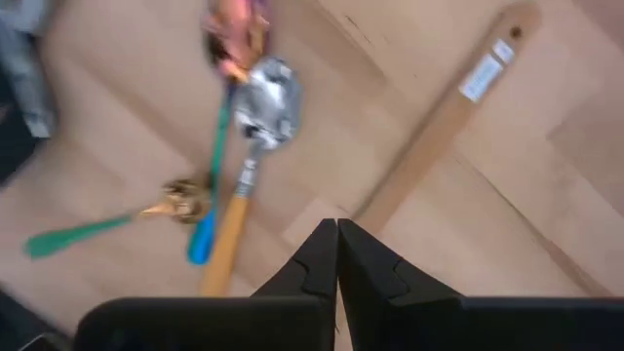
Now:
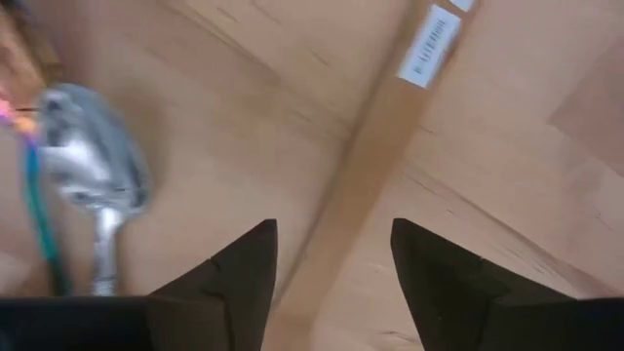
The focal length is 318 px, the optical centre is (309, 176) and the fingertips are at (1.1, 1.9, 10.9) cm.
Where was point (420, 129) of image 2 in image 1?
[466, 127]
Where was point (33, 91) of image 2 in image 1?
[253, 60]
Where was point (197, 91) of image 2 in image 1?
[336, 78]
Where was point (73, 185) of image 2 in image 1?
[253, 120]
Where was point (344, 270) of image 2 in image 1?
[397, 214]
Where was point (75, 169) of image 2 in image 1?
[263, 108]
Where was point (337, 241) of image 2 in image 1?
[397, 192]
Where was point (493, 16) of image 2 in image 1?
[521, 67]
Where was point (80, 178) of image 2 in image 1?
[261, 116]
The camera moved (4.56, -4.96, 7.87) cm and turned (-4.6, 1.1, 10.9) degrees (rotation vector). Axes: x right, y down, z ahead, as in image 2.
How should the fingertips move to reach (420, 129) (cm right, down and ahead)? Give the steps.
Match in image 1: (466, 127)
Lens distortion: small
With the camera's turn undone = (466, 127) rotated by (4.6, -1.1, -10.9) degrees = (447, 72)
Shift in y = 72 − 129 = -57 px
Pixels from centre = 72 − 176 = -104 px
Depth = (focal length × move down − pixels from centre × move ahead) / shift = (318 × (-4.96) − (-104) × 7.87) / (-57) = (-1577.28 − (-818.48)) / (-57) = -758.8 / (-57) = 13.3 cm
Right of the camera = (x − centre x) × depth / focal length = (420 − 309) × 13.3 / 318 = 4.6 cm
Down from the camera = (y − centre y) × depth / focal length = (129 − 176) × 13.3 / 318 = -2.0 cm
Offset = (right, down, depth) − fingertips = (4.6, -2.0, 13.3) − (1.1, 1.9, 10.9) = (3.5, -3.9, 2.4) cm
Would the fingertips close on that exact spot? no
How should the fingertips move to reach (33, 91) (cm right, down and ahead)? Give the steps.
Match in image 1: (253, 60)
Lens distortion: small
With the camera's turn undone = (253, 60) rotated by (4.6, -1.1, -10.9) degrees = (221, 44)
Shift in x = 221 − 33 = 188 px
Pixels from centre = 221 − 309 = -88 px
Depth = (focal length × move right − pixels from centre × move ahead) / shift = (318 × 4.56 − (-88) × 7.87) / 188 = (1450.08 − (-692.56)) / 188 = 2142.64 / 188 = 11.4 cm
Right of the camera = (x − centre x) × depth / focal length = (33 − 309) × 11.4 / 318 = -9.9 cm
Down from the camera = (y − centre y) × depth / focal length = (91 − 176) × 11.4 / 318 = -3.0 cm
Offset = (right, down, depth) − fingertips = (-9.9, -3.0, 11.4) − (1.1, 1.9, 10.9) = (-11.0, -4.9, 0.5) cm
Would the fingertips close on that exact spot? no
